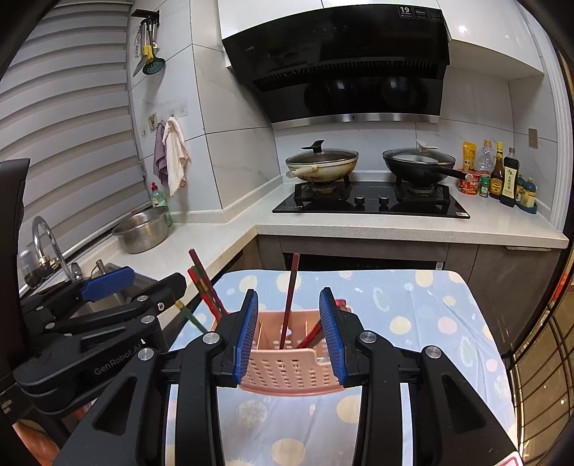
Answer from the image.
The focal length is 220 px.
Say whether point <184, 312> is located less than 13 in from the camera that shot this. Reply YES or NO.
YES.

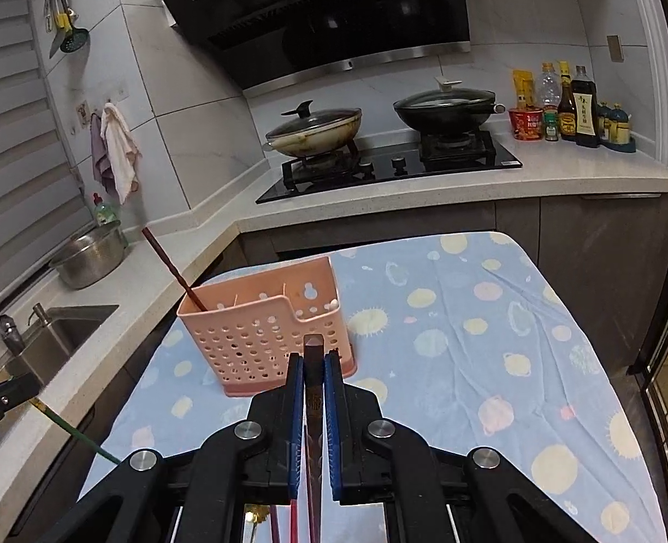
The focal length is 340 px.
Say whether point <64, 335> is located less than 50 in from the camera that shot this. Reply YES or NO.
YES.

